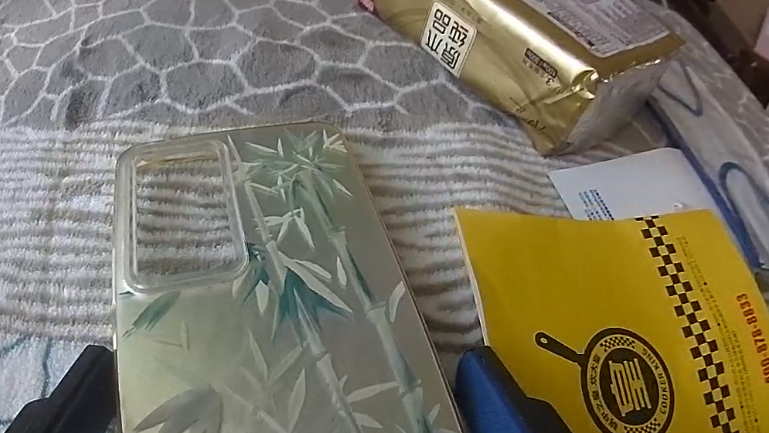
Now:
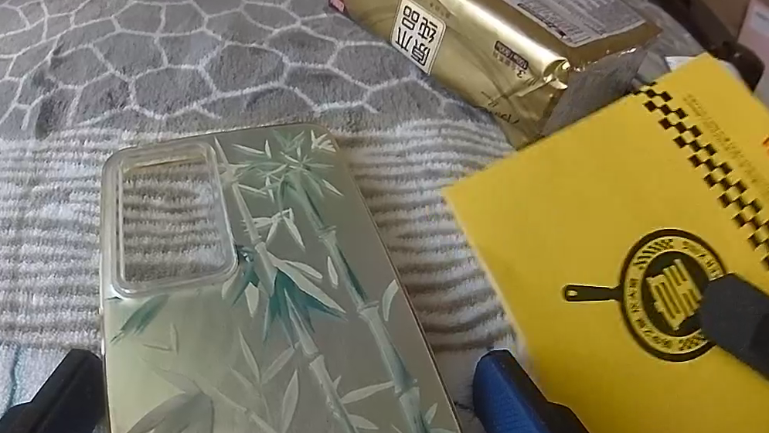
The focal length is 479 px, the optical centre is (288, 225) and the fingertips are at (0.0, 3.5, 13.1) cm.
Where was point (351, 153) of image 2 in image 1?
[381, 153]
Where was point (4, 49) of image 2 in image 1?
[30, 37]
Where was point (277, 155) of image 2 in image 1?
[289, 154]
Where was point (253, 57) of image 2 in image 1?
[284, 54]
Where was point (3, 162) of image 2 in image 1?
[32, 152]
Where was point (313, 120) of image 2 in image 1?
[344, 119]
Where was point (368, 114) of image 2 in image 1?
[398, 115]
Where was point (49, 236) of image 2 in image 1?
[81, 228]
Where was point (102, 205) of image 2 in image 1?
[117, 199]
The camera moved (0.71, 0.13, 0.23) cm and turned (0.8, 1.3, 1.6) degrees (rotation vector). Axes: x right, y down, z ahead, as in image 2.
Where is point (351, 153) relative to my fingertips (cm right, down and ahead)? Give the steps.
Same point in image 1: (381, 153)
Lens distortion: too large to triangulate
Depth by eye ≈ 16.4 cm
Right of the camera = (x - centre x) · depth / focal length = (351 - 288) · 16.4 / 479 = 2.2 cm
Down from the camera = (y - centre y) · depth / focal length = (153 - 225) · 16.4 / 479 = -2.5 cm
Offset = (right, down, depth) - fingertips = (2.2, -2.5, 16.4) - (0.0, 3.5, 13.1) = (2.2, -6.0, 3.3) cm
Between the fingers? no
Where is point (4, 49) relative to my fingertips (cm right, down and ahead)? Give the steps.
Same point in image 1: (30, 37)
Lens distortion: too large to triangulate
Depth by eye ≈ 21.6 cm
Right of the camera ≈ -15.6 cm
Down from the camera ≈ -9.6 cm
Offset = (right, down, depth) - fingertips = (-15.6, -9.6, 21.6) - (0.0, 3.5, 13.1) = (-15.6, -13.1, 8.5) cm
Between the fingers? no
